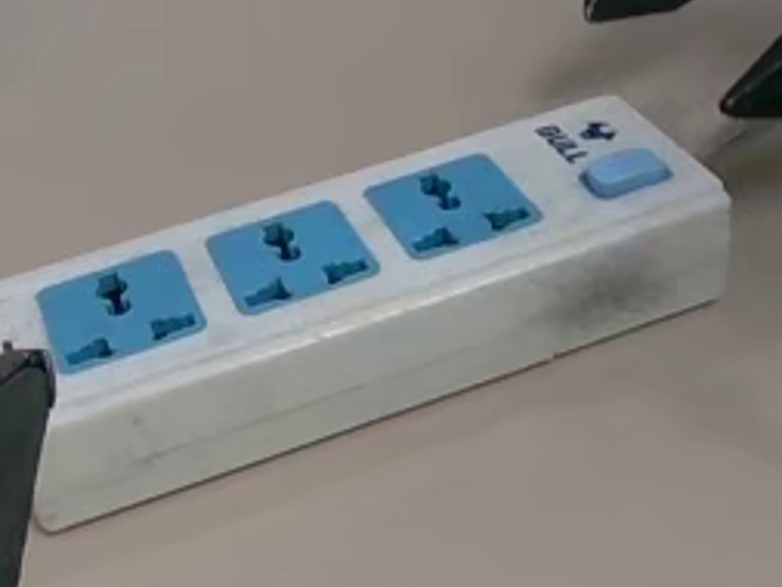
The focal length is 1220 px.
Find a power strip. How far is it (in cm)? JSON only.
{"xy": [224, 341], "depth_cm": 27.3}
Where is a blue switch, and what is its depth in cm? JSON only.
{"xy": [629, 171], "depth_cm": 29.7}
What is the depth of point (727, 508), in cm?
26.2
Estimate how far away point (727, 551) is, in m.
0.253
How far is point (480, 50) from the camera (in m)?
0.428
